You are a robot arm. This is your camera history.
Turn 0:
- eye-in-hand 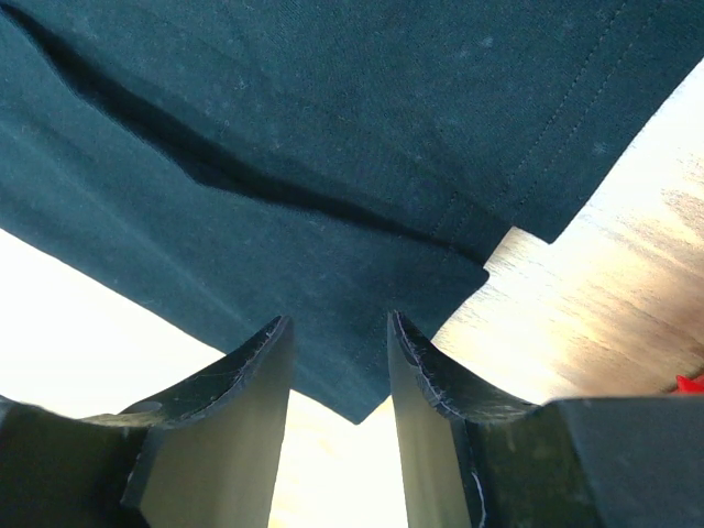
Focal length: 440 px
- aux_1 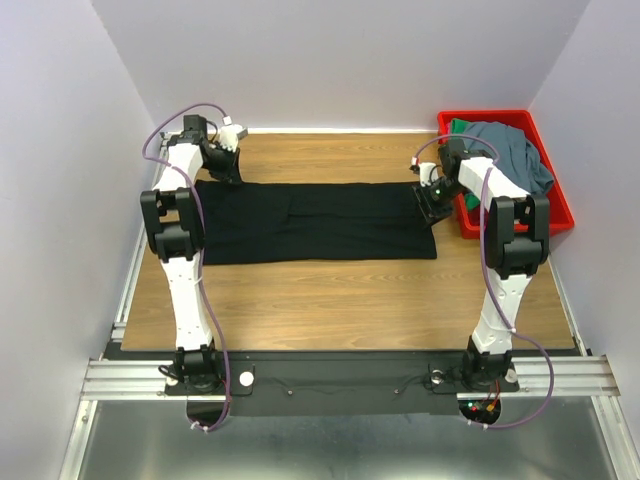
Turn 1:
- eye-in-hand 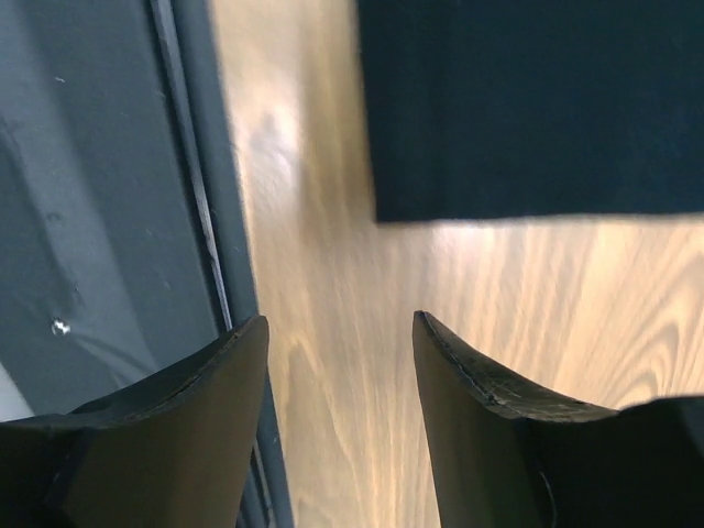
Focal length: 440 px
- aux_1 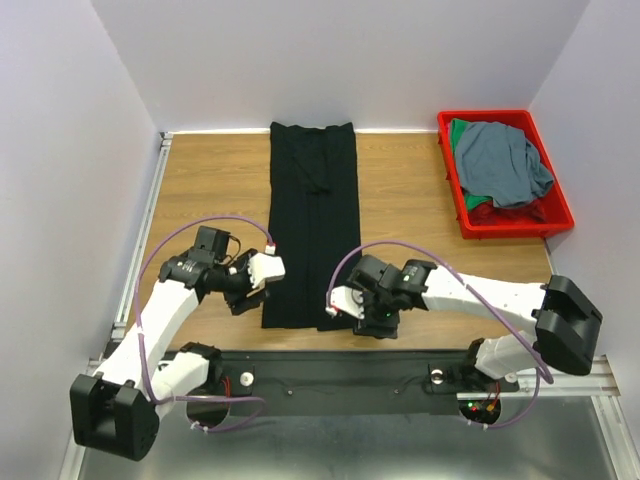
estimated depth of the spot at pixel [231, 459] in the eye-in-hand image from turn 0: 3.0 inches
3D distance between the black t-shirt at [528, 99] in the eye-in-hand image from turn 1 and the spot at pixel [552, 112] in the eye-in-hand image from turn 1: 0.4 inches
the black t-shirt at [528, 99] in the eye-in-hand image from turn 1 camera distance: 5.8 inches
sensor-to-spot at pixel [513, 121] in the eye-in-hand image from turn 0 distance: 4.7 inches
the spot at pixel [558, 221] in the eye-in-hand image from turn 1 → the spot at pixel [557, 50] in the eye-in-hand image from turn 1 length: 2.5 inches
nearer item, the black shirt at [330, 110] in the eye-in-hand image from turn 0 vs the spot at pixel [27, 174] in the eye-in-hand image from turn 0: The black shirt at [330, 110] in the eye-in-hand image from turn 0
